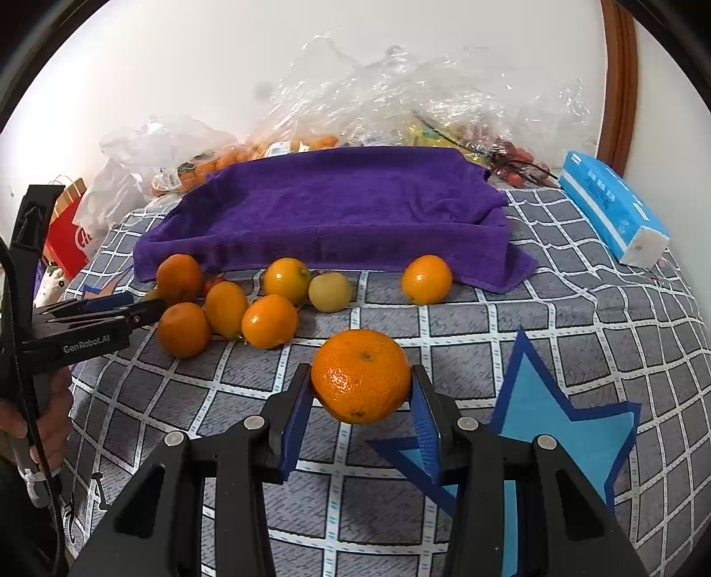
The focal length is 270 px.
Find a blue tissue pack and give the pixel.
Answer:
(613, 213)

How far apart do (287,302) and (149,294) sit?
0.14 m

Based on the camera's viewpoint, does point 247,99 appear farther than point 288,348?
Yes

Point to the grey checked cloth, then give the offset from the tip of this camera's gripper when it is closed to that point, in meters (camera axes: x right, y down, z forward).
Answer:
(556,311), offset (0.125, -0.030, 0.015)

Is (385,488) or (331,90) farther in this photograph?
(331,90)

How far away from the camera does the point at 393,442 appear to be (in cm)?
12.1

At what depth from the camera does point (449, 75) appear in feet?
0.92

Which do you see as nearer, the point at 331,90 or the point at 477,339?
the point at 477,339

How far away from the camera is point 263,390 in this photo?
0.483 feet

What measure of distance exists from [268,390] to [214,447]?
0.08 metres

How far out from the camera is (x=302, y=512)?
0.10m

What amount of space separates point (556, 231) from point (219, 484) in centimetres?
32.6

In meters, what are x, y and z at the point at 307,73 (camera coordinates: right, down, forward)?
(-0.086, -0.366, 0.316)

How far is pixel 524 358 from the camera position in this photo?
0.14m

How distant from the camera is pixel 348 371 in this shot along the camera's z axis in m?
0.10

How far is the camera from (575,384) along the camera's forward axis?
12.4 centimetres

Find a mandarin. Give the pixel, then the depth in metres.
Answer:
(361, 376), 0.097 metres

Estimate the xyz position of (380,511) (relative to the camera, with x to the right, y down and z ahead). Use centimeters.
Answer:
(0.8, 9.3, 9.5)

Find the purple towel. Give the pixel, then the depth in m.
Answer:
(338, 209), 0.274 m

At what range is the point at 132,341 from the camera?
0.17 m

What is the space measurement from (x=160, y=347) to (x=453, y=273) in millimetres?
231
